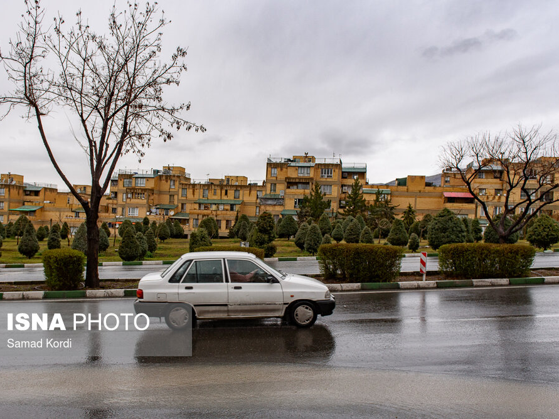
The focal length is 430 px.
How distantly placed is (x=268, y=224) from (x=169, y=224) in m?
27.3

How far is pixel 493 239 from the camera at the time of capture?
30059 millimetres

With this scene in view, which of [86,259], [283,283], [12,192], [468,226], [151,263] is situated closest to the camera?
[283,283]

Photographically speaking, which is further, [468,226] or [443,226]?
[468,226]

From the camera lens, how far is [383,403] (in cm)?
496

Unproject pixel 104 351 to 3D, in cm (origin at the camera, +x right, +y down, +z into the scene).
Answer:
(-279, 227, 689)

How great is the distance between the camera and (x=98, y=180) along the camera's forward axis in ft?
41.1

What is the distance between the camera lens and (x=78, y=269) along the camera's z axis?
12302mm

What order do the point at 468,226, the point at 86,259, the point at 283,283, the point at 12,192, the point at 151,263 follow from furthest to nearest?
the point at 12,192 → the point at 468,226 → the point at 151,263 → the point at 86,259 → the point at 283,283

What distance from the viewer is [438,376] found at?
5.78 meters

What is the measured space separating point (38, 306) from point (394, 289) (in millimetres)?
9581

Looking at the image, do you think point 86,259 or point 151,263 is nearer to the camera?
point 86,259

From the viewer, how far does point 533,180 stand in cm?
6466

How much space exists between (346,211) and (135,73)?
41440mm

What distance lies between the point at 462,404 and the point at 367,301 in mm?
5942

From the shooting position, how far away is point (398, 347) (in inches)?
279

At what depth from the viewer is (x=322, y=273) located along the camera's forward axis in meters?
14.1

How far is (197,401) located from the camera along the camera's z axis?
504 centimetres

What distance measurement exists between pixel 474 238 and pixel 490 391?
1257 inches

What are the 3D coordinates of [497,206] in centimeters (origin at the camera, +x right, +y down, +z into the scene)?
(3259, -41, 6352)

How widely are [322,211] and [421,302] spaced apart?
4033 cm

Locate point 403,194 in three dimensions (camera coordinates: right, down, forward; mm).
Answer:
(19020, -2249, 65374)

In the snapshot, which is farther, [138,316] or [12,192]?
[12,192]
